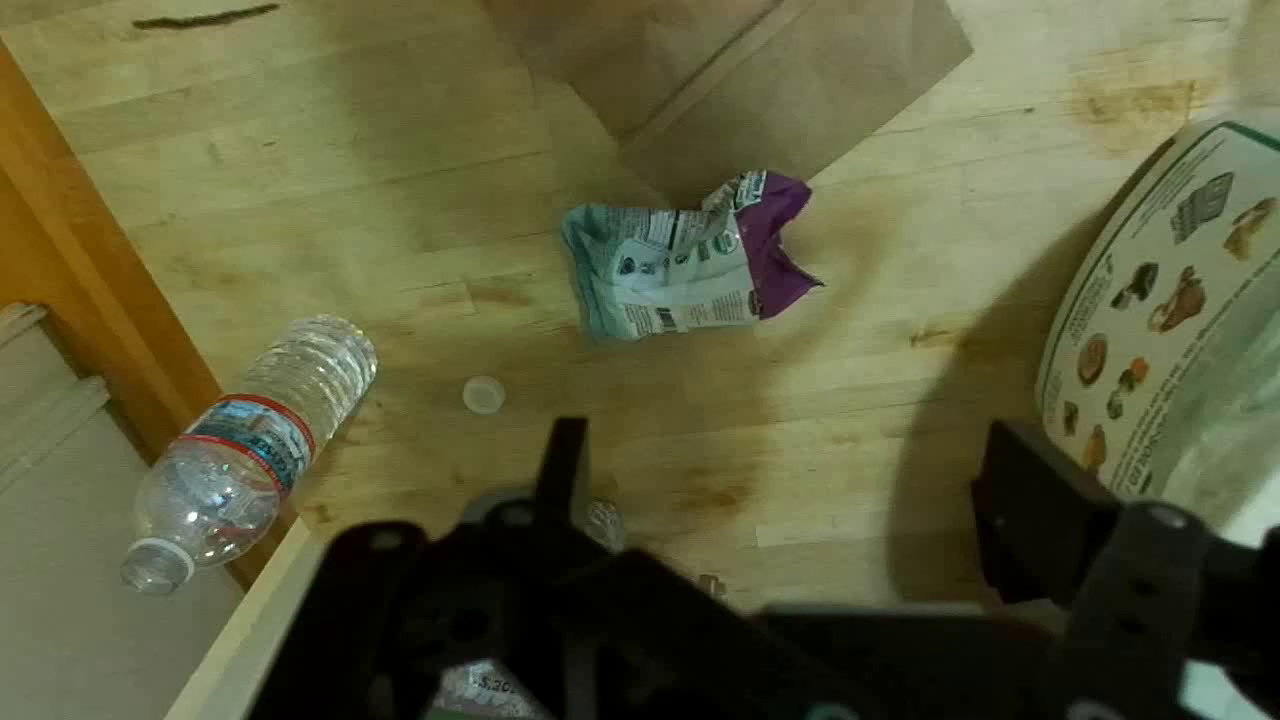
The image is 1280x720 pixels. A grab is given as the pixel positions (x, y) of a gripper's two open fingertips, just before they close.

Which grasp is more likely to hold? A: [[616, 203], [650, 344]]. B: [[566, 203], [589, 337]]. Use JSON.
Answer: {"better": "A", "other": "slips"}

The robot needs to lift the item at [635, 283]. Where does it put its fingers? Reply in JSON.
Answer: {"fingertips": [[680, 198], [694, 337]]}

